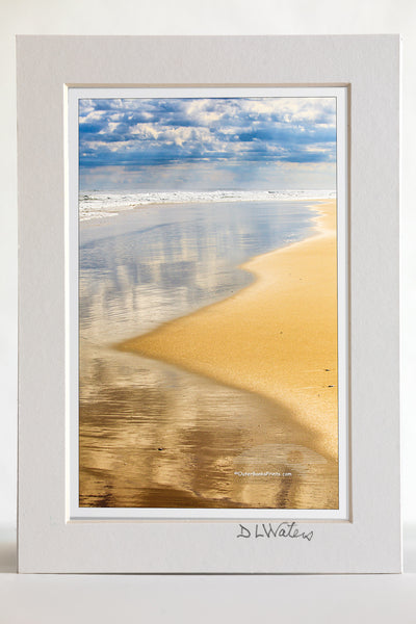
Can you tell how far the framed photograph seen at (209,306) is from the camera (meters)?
I'd say 0.320m.

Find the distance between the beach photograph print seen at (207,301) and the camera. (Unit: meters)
Roughly 0.320m from the viewpoint.

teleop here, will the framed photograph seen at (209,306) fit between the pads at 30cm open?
Yes

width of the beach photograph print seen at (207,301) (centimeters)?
Around 8.5cm, I'd say.

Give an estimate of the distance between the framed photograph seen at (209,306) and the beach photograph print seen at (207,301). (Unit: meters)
Looks like 0.002m.

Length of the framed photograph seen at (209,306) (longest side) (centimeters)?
close to 17.5cm

